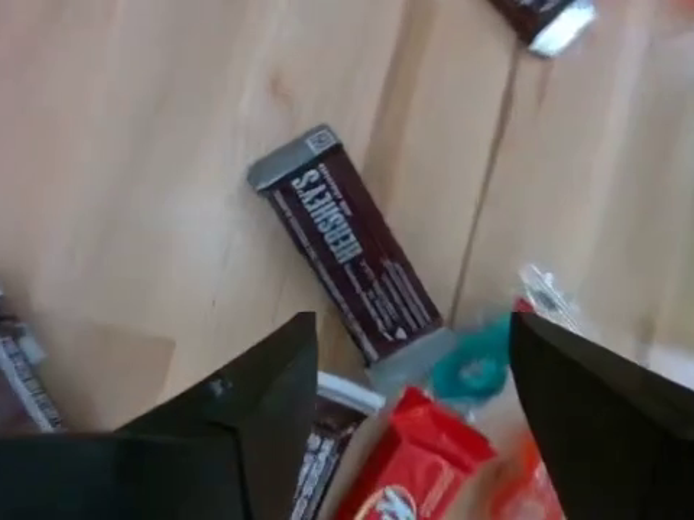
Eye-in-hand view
**Question:** Along the viewing direction, how far away is the red wrapper at [414, 451] (cm)?
**Answer:** 15.4 centimetres

**Question:** Camera distance of the dark brown bar at [349, 263] (cm)?
**Answer:** 15.3 centimetres

**Question:** Roughly how long would you say the dark brown bar at [349, 263] is (cm)?
**Answer:** 7.7 centimetres

**Question:** Any idea how wide the dark brown bar at [349, 263] is (cm)?
**Answer:** 2.8 centimetres

**Question:** In this picture, how far from the camera is the teal sweet at [479, 360] (cm)?
**Answer:** 16.4 centimetres

